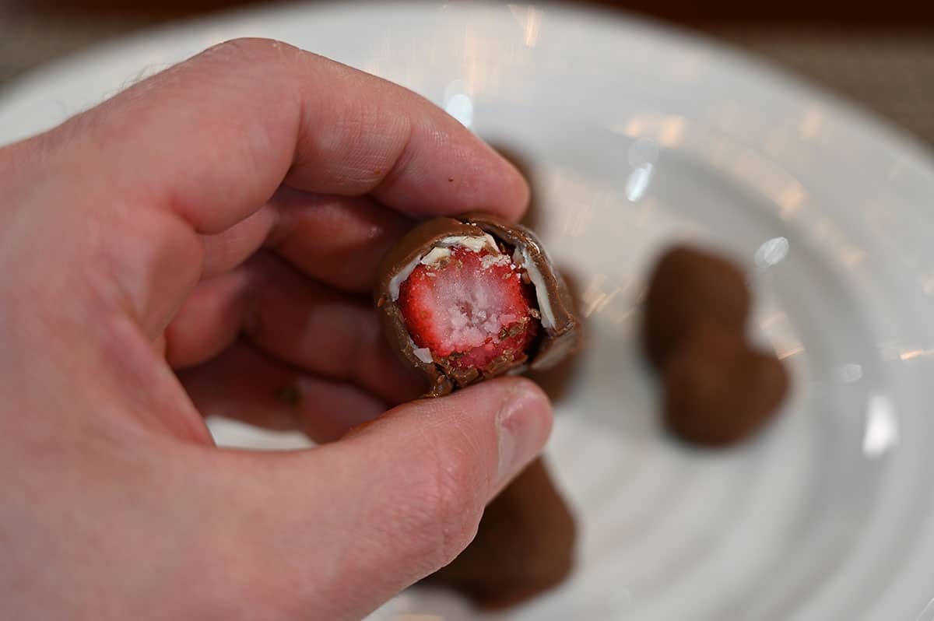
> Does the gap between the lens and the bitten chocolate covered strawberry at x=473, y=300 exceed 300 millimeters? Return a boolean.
false
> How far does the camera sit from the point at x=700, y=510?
289 millimeters
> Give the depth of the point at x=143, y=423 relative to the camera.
180 millimeters
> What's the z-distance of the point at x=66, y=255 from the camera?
179 millimeters
